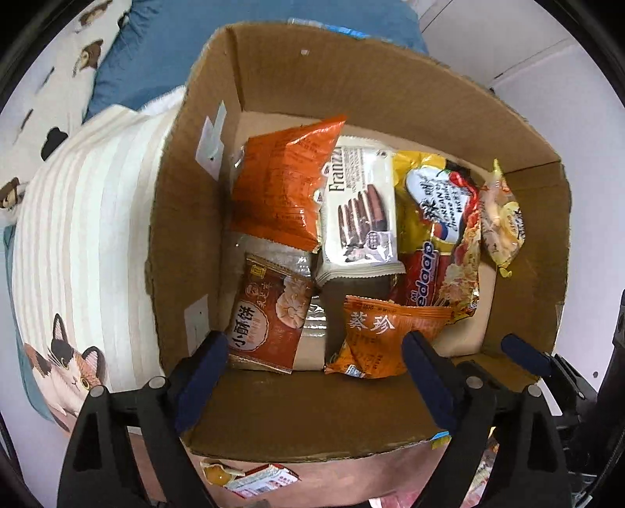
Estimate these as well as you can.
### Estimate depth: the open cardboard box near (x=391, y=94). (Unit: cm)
14.0 cm

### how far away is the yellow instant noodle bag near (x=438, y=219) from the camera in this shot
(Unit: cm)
17.6 cm

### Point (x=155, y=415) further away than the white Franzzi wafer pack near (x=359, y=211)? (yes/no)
no

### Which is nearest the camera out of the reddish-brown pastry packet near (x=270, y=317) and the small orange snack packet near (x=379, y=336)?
the small orange snack packet

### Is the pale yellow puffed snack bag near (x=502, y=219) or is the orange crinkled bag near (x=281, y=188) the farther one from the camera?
the pale yellow puffed snack bag

